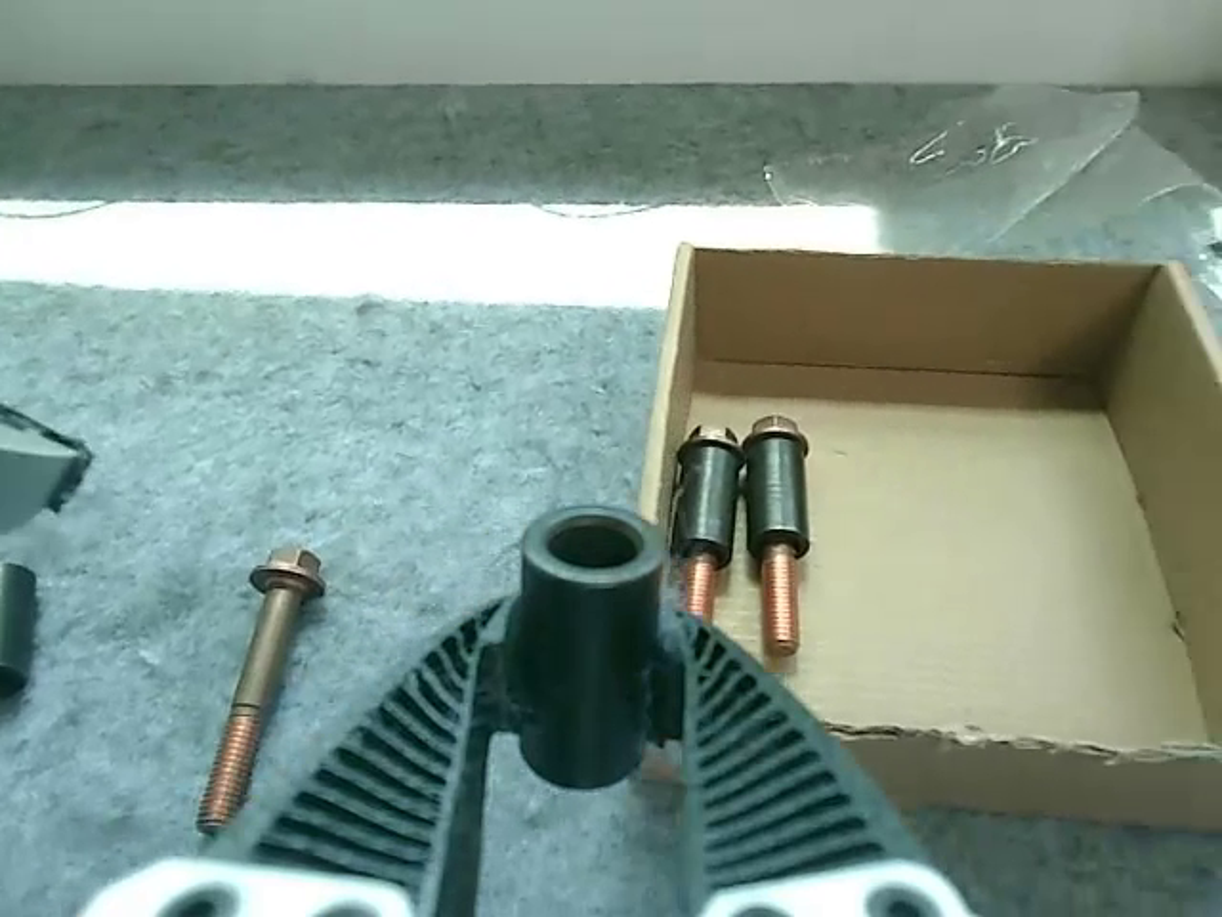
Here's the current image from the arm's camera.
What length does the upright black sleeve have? Around 3.7 cm long.
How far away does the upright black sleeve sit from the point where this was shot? Roughly 10.1 cm from the viewpoint.
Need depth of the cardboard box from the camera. The depth is 16.9 cm.
